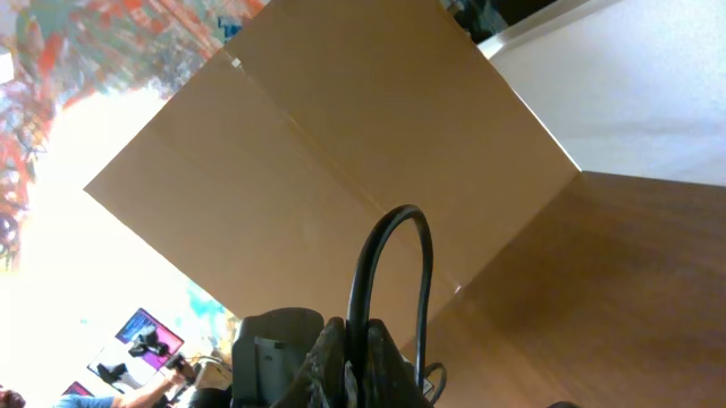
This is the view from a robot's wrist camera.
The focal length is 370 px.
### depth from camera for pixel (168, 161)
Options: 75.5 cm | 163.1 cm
75.5 cm

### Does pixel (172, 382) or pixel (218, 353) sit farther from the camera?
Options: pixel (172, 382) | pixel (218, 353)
pixel (218, 353)

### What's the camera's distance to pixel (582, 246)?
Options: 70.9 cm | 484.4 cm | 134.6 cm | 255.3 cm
70.9 cm

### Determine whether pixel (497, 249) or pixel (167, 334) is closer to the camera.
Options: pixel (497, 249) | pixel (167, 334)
pixel (497, 249)

